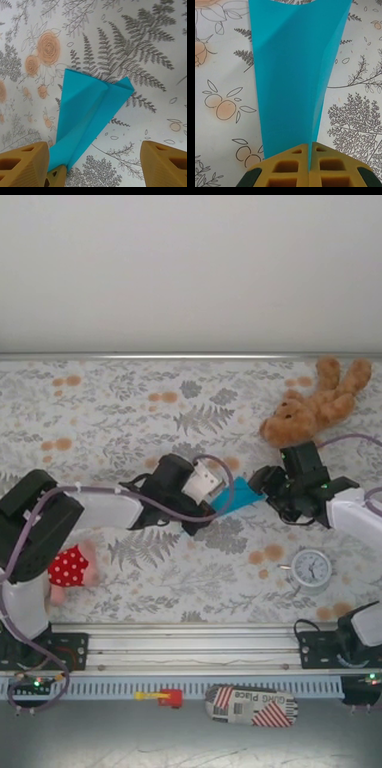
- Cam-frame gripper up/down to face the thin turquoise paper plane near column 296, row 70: up
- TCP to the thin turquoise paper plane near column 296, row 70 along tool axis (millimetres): 42
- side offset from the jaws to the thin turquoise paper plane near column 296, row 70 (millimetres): left by 10
